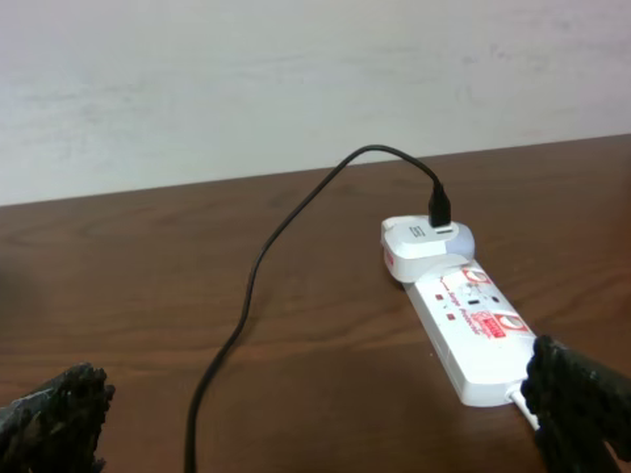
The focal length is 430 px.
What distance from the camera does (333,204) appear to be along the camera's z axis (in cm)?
52.2

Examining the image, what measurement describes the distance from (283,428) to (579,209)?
40.0cm

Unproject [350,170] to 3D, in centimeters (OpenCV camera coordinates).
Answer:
(4.9, -9.5, 61.1)

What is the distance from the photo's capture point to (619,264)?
1.273ft

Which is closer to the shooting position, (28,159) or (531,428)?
(531,428)

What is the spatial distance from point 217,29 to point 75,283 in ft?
1.103

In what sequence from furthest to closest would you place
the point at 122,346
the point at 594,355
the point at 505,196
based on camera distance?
the point at 505,196
the point at 122,346
the point at 594,355

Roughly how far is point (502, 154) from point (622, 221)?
205 mm

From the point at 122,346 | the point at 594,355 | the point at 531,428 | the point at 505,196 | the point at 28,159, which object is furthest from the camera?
the point at 28,159

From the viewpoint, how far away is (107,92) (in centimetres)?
53.0

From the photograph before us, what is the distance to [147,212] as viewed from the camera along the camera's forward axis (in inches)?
21.21

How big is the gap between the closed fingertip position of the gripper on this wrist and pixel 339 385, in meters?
0.210

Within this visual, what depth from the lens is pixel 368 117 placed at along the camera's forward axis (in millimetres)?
592

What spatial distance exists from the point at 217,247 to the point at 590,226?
0.388 m

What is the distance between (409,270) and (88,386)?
284 millimetres

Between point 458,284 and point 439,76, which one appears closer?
point 458,284

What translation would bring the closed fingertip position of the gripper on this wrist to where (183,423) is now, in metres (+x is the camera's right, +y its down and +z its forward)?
(-0.082, 0.088, 0.179)

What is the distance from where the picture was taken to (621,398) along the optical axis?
0.230ft

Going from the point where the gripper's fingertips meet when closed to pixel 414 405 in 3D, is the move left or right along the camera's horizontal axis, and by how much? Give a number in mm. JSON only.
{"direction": "right", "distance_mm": 67}

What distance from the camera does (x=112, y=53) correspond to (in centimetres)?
50.8

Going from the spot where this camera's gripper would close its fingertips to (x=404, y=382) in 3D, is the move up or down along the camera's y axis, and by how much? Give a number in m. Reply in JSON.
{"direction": "down", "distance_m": 0.065}

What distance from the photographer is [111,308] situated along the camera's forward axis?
379 mm

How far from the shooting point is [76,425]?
8.1 cm

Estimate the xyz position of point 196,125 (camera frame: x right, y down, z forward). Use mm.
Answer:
(-161, -149, 567)

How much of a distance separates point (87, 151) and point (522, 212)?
0.551m

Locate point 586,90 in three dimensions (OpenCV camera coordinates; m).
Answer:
(0.382, -0.207, 0.609)

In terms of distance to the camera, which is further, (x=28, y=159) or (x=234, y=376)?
(x=28, y=159)
